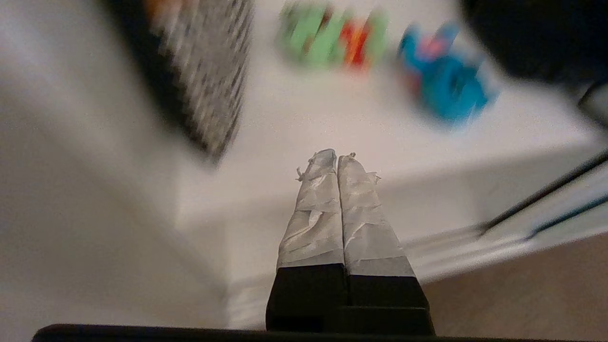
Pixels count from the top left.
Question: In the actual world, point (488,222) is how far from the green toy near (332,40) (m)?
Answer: 0.706 metres

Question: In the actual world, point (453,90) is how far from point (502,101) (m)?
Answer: 0.169 metres

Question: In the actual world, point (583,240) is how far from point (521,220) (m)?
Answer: 0.473 metres

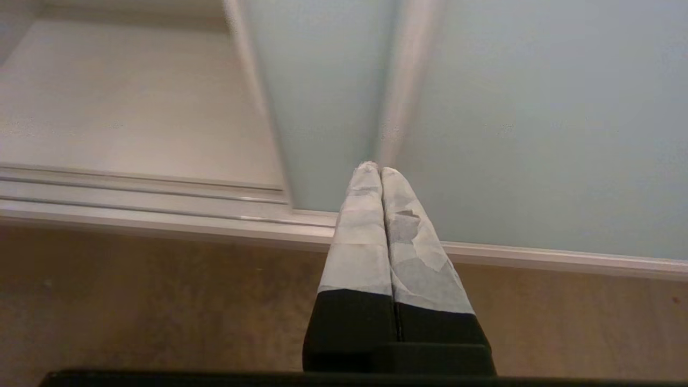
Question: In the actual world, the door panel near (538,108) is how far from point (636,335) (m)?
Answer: 0.608 metres

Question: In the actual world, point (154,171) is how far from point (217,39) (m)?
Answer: 0.372 metres

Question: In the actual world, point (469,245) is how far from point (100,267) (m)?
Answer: 0.715 metres

